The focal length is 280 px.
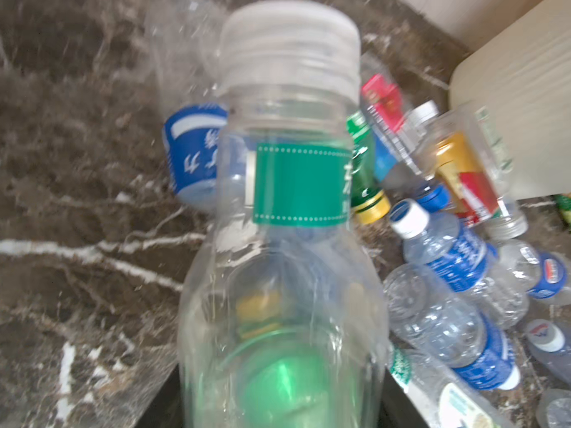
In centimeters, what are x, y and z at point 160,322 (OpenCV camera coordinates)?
(-8.6, 6.9, 19.2)

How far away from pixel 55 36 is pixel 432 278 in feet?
1.101

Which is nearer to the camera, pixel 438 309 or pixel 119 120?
pixel 119 120

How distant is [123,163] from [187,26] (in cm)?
9.8

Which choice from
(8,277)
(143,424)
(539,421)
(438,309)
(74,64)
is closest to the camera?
(143,424)

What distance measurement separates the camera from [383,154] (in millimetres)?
270

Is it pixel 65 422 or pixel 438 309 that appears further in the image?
pixel 438 309

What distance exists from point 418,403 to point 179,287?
0.197 metres

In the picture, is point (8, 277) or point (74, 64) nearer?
point (8, 277)

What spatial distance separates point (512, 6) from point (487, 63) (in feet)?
0.561

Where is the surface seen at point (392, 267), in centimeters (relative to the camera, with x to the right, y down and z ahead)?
(11.1, 5.1, 29.5)

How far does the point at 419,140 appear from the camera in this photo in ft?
0.875

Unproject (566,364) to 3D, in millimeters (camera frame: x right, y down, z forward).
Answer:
(337, 167, 346)

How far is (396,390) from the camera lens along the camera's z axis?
2.98 inches

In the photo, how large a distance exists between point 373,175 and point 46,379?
0.262m

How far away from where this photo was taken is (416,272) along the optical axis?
252 mm

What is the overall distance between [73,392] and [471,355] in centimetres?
29.4

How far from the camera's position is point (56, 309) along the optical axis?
0.168 meters

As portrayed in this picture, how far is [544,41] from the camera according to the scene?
0.301 meters

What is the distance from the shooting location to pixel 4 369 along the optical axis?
153 millimetres

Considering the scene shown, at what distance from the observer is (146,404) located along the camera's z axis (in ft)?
0.592

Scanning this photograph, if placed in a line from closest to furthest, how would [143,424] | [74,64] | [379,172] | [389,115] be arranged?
1. [143,424]
2. [74,64]
3. [389,115]
4. [379,172]

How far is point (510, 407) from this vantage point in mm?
347
